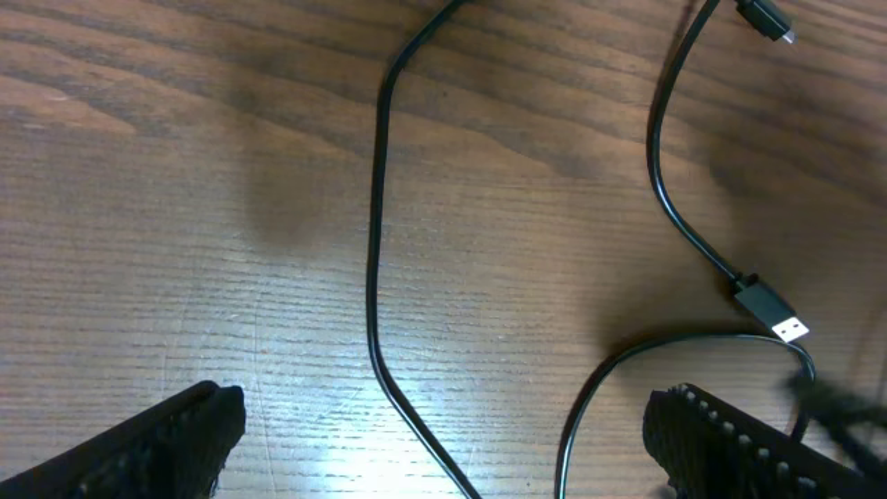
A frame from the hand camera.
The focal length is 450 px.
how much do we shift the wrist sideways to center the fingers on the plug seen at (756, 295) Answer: Right 149 mm.
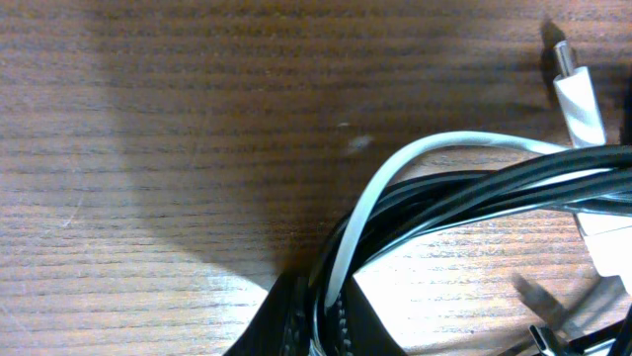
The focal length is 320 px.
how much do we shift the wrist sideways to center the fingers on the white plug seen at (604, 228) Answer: Right 82 mm.
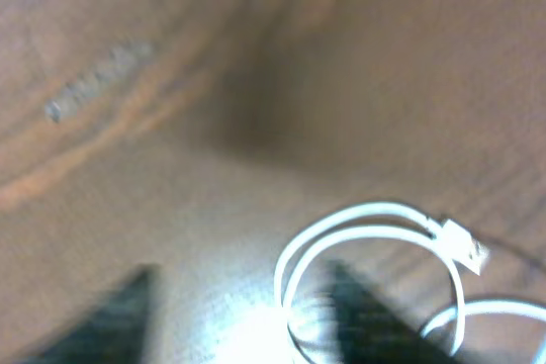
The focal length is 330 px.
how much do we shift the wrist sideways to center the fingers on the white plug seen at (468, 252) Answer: Right 122 mm.
